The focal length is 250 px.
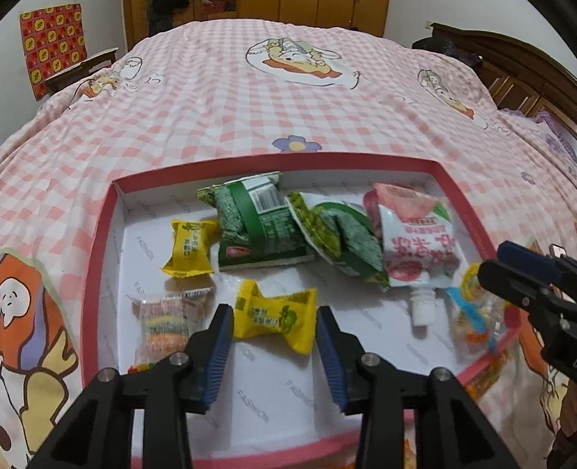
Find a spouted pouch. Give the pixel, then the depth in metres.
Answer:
[412, 241], 0.145 metres

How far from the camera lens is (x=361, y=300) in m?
0.148

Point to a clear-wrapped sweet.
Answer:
(171, 324)

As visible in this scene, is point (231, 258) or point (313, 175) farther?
point (313, 175)

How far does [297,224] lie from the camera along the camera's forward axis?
0.485 feet

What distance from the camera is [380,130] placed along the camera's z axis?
31.8 cm

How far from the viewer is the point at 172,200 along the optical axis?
166mm

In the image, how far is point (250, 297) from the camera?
0.126m

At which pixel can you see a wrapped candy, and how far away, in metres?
[275, 316], 0.118 metres

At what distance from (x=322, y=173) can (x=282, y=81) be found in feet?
1.054

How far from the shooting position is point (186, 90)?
0.338 m

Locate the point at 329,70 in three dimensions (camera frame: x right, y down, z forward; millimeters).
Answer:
(110, -417, 527)

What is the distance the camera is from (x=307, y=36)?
619 mm

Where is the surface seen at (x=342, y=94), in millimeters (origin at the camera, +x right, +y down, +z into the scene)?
(105, -264, 407)

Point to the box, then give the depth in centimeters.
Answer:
(101, 255), 11.7 centimeters

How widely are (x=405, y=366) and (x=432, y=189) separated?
0.170m

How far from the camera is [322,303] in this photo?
0.471ft

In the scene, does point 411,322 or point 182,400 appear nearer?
point 182,400

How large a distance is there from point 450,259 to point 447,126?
438 millimetres

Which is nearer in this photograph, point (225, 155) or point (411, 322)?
point (411, 322)

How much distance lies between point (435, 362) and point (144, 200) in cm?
23.4
